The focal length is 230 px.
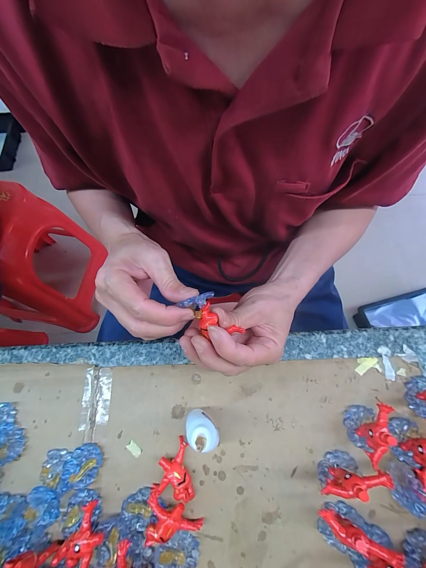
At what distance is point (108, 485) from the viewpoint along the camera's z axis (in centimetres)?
20.9

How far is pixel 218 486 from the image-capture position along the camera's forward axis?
0.210m

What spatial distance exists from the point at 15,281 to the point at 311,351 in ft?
2.666

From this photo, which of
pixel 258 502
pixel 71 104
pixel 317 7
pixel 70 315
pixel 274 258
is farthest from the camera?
pixel 70 315

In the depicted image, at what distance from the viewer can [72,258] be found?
1118mm

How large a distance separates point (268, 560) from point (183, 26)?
1.266ft

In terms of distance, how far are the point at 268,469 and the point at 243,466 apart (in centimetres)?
2.3

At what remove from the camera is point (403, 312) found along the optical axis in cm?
94.3

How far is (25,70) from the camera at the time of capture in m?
0.161

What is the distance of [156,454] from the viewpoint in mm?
219

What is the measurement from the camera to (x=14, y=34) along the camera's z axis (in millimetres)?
147

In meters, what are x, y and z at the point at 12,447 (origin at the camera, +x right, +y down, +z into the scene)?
(-0.194, 0.159, 0.215)

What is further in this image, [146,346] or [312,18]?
[146,346]

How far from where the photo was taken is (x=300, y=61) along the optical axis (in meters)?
0.133

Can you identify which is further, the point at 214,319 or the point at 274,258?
the point at 274,258

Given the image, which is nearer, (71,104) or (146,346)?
(71,104)

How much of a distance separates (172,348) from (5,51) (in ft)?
0.872

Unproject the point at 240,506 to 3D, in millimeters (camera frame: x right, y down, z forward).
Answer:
(24, 201, 205)

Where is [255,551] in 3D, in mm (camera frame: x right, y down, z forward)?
(36, 230, 194)

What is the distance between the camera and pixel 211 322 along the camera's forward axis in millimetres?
181

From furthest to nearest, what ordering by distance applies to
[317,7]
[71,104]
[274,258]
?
[274,258] > [71,104] > [317,7]

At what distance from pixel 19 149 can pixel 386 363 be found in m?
1.786

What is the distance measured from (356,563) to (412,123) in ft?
1.189
